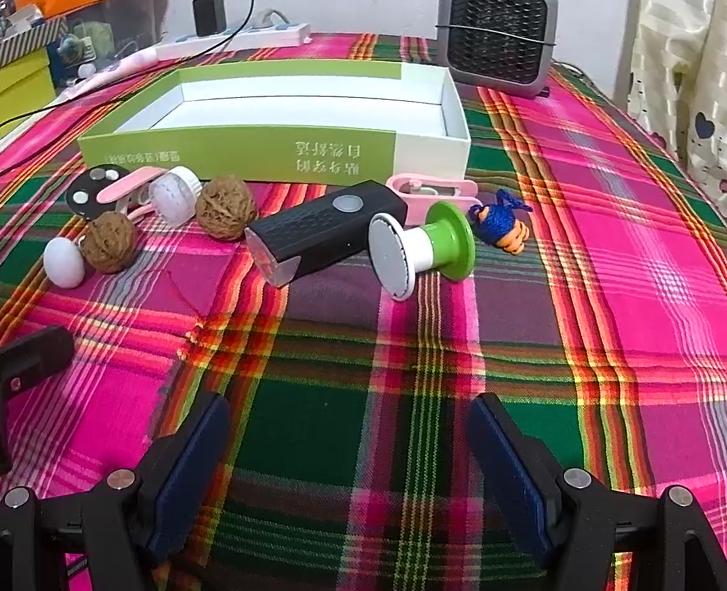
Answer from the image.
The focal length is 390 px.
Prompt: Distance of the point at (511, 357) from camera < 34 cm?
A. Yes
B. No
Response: A

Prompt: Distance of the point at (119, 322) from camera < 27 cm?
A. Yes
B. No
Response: A

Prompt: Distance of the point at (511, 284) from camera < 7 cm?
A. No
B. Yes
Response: A

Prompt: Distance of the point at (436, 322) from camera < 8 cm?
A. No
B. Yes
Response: A

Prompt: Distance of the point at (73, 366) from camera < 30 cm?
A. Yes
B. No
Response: A

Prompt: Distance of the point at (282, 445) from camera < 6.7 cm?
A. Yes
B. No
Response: B

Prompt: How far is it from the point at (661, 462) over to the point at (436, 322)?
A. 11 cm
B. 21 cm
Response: A

